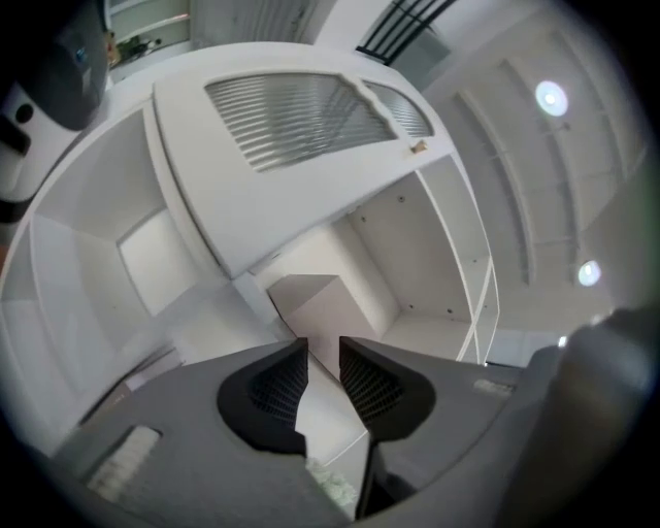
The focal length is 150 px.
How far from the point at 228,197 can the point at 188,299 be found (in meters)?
0.088

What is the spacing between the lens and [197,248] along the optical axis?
0.105m

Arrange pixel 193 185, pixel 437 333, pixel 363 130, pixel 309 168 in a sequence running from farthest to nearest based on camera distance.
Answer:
pixel 437 333 > pixel 363 130 > pixel 309 168 > pixel 193 185

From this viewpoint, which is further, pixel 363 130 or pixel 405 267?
pixel 405 267

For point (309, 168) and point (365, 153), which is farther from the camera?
point (365, 153)

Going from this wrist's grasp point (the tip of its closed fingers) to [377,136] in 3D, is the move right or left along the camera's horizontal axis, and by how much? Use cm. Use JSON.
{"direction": "right", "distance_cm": 6.7}

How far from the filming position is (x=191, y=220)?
10.4cm

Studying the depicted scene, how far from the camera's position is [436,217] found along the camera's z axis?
262 millimetres

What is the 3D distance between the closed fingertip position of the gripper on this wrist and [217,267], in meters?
0.110

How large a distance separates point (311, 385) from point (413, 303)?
392 mm

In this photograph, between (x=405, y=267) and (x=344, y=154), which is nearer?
(x=344, y=154)

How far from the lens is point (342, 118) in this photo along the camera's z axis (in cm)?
17.6

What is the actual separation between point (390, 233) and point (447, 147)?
33.0cm

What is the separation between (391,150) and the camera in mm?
196

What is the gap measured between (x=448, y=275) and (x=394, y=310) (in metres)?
0.246

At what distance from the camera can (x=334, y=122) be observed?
0.553 ft

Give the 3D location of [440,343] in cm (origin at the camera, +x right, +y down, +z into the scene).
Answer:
(28.4, 20.7, 32.1)

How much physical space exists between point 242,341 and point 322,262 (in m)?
0.284

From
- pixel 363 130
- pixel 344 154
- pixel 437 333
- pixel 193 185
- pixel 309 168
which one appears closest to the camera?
pixel 193 185

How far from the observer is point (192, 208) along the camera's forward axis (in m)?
0.095

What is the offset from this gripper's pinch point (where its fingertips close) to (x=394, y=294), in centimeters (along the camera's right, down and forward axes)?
(21.4, 5.4, 39.3)

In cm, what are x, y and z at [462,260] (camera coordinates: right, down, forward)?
(55.1, -1.1, 52.9)

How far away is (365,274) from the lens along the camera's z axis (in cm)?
47.1

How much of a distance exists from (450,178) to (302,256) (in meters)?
0.553

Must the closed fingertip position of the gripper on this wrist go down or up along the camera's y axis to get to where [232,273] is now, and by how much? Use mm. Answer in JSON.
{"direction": "up", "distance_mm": 45}

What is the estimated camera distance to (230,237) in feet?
0.342

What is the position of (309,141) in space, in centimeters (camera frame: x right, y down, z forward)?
(-2.2, -13.6, 14.8)
